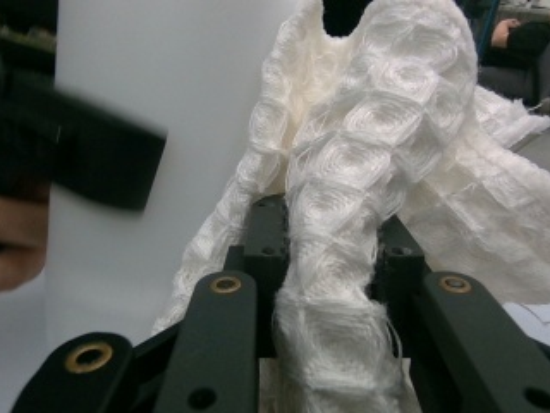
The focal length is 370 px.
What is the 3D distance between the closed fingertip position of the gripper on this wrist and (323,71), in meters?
0.06

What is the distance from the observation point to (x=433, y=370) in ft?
0.22

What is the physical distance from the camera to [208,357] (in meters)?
0.06

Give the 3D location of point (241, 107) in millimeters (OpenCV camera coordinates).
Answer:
(-11, -33, 124)

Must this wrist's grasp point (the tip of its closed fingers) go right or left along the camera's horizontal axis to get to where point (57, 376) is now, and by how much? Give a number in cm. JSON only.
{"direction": "left", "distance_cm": 4.3}

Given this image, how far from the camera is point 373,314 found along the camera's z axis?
72 mm

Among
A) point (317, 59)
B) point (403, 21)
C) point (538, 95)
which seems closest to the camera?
point (403, 21)

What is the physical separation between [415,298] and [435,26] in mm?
66

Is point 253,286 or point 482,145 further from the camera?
point 482,145

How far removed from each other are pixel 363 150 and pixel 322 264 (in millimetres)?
28

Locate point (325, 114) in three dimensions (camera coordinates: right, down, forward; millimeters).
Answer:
(13, -24, 95)

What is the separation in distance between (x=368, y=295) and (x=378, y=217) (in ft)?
0.06

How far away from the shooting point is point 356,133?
8.4cm

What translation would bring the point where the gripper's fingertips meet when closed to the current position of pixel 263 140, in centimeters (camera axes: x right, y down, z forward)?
(-1.6, -2.5, -0.5)

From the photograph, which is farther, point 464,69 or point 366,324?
point 464,69

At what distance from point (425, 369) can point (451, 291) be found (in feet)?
0.05

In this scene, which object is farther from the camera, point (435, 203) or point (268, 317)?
point (435, 203)

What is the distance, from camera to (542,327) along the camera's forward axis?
246 millimetres

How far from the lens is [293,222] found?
0.08 m

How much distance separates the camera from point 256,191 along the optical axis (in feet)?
0.36

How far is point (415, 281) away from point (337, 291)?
0.64 inches

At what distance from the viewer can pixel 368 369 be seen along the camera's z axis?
7.3 centimetres

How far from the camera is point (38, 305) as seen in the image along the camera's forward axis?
0.25 meters

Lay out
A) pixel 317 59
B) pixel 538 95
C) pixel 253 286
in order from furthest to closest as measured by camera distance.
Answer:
1. pixel 538 95
2. pixel 317 59
3. pixel 253 286

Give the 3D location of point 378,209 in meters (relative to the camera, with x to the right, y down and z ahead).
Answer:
(0.023, 0.001, 0.082)

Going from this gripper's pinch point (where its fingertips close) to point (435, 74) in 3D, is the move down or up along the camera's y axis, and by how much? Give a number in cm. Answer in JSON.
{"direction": "up", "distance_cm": 3.8}

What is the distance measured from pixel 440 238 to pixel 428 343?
0.05 meters
